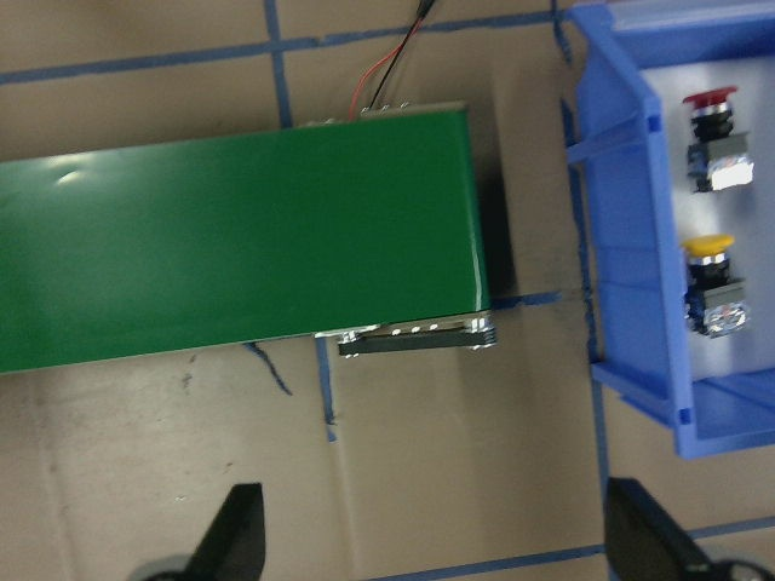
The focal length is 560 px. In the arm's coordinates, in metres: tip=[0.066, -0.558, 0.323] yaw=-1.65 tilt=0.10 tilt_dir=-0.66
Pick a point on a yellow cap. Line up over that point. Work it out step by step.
Yellow cap: pixel (700, 247)
Spot straight below the gripper: (388, 354)
Error right in the picture ≈ 0.245 m
Error up in the picture ≈ 0.077 m
Picture right, in the arm's axes = (cos(yaw), sin(yaw)) = (cos(-1.65), sin(-1.65)) = (-0.079, -0.997)
Picture up, in the arm's axes = (-sin(yaw), cos(yaw)) = (0.997, -0.079)
Move = error right * picture right + error up * picture up = 0.245 * (-0.079, -0.997) + 0.077 * (0.997, -0.079) = (0.057, -0.250) m
New position = tip + move = (0.066, -0.558) + (0.057, -0.250) = (0.123, -0.808) m
Distance to move = sqrt(0.057^2 + (-0.250)^2) = 0.256 m
Already lined up (within 0.02 m)? 0.256 >= 0.02, so no
